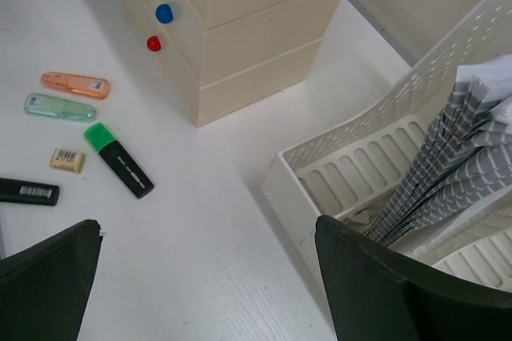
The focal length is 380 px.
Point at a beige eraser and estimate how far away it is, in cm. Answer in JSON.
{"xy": [65, 160], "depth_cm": 42.2}
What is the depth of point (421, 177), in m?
0.272
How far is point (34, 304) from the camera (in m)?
0.097
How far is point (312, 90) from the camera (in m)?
0.512
